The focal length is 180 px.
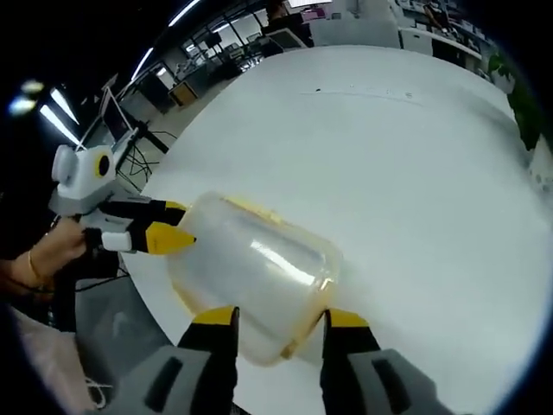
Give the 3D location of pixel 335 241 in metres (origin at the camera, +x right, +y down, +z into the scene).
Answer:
(0.063, 0.023, 0.193)

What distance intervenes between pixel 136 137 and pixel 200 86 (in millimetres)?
4166

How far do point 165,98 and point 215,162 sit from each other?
5431 mm

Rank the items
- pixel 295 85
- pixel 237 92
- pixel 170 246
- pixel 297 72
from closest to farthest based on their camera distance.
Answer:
pixel 170 246 → pixel 295 85 → pixel 297 72 → pixel 237 92

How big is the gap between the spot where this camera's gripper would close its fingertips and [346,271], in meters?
0.08

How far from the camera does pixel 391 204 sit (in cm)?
18.2

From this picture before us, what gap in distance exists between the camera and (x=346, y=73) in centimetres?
35.0

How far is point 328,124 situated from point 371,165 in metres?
0.12

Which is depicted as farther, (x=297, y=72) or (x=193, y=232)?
(x=297, y=72)

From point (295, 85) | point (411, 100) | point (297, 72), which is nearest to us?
point (411, 100)

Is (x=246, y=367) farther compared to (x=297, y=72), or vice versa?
(x=297, y=72)

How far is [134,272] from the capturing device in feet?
1.08

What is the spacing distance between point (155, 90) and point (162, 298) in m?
5.65

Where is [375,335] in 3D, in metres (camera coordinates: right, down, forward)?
(0.095, 0.112, 0.134)

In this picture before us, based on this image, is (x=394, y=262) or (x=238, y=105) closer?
(x=394, y=262)

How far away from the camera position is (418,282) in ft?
0.45

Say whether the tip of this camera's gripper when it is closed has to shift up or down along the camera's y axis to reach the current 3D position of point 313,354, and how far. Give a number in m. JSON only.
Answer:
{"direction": "down", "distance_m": 0.083}

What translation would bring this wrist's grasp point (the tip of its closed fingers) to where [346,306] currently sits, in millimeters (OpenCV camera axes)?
(57, 31, 32)

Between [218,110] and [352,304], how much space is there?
0.65 meters

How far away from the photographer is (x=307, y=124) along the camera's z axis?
0.972ft

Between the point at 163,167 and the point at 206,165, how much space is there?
9.90 inches

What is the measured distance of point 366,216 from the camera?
0.19 meters

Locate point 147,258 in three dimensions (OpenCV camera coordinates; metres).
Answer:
(-0.292, 0.083, 0.323)

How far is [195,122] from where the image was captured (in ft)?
1.82

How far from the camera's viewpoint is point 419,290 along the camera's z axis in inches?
5.24

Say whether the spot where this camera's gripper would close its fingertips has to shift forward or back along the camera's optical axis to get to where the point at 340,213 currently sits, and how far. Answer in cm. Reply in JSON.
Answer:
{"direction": "forward", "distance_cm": 7.7}

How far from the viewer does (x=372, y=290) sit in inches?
6.14
